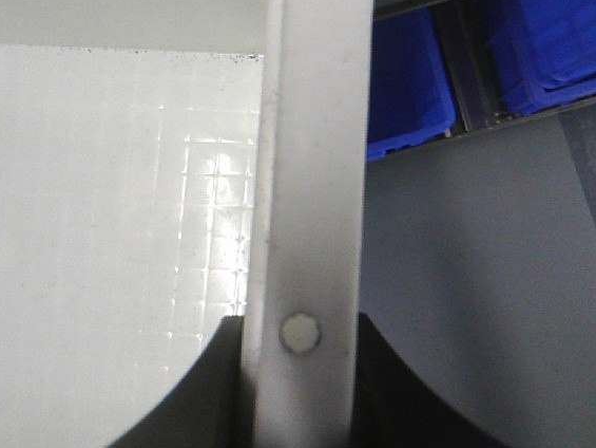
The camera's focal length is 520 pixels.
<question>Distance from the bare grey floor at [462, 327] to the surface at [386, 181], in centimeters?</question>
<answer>43.5</answer>
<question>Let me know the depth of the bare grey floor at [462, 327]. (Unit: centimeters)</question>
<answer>106.1</answer>
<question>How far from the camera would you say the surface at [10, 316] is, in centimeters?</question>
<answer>31.1</answer>
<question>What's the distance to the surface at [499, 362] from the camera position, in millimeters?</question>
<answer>1053</answer>
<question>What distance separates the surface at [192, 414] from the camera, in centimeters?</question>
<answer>8.3</answer>
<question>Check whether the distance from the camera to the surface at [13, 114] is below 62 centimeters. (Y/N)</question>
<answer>Y</answer>
